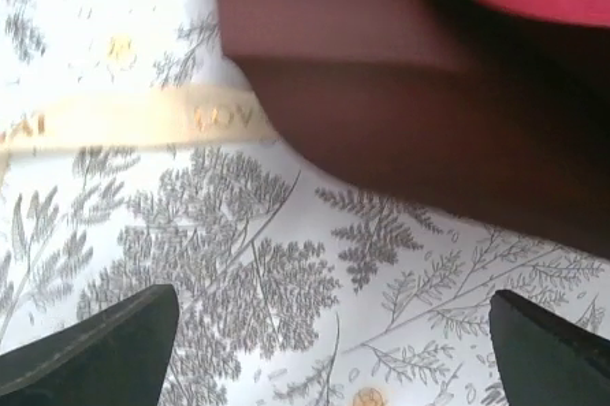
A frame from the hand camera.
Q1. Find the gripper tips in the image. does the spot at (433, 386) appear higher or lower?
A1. The spot at (433, 386) is lower in the image.

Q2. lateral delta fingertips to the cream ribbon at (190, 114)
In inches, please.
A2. My estimate is 2.4 in to the left.

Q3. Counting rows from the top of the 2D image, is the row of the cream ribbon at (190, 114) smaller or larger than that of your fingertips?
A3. The row number is smaller for the cream ribbon at (190, 114).

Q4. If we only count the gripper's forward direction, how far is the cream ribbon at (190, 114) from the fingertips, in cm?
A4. 10.3 cm or so.

